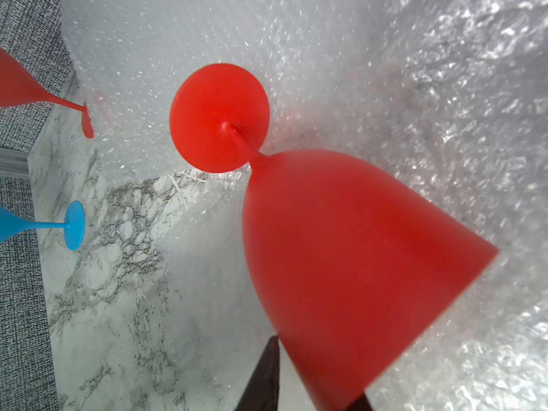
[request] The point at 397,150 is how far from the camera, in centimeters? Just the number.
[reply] 14.3
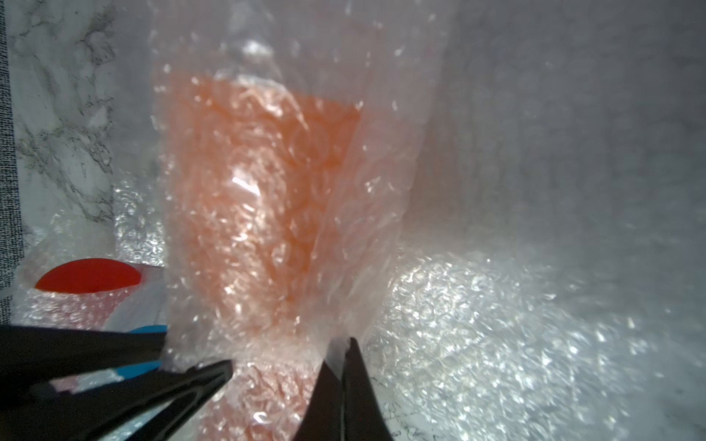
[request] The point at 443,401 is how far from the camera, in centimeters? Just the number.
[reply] 14.7
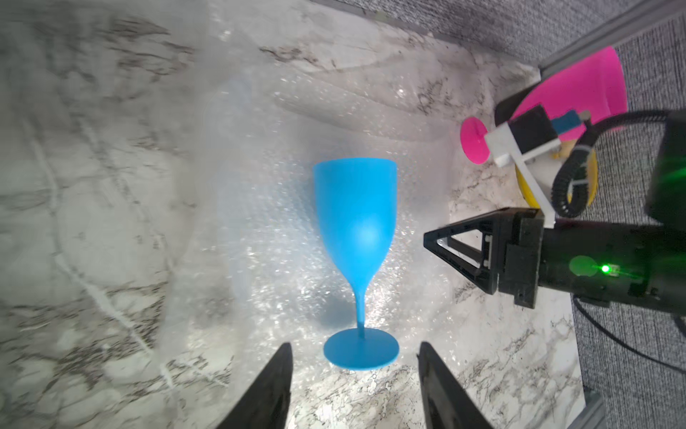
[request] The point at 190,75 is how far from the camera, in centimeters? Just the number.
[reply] 21.7
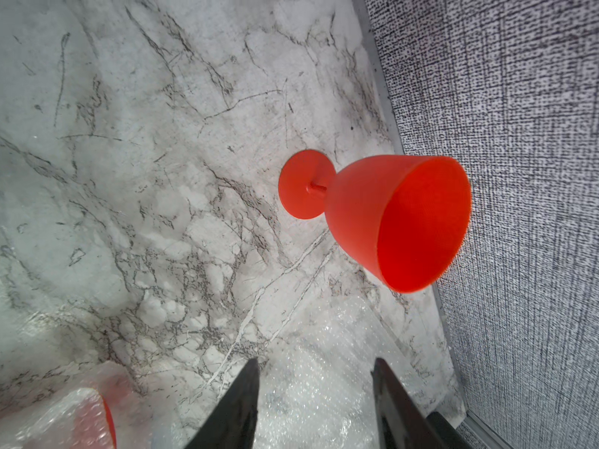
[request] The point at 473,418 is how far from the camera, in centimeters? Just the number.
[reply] 67.7
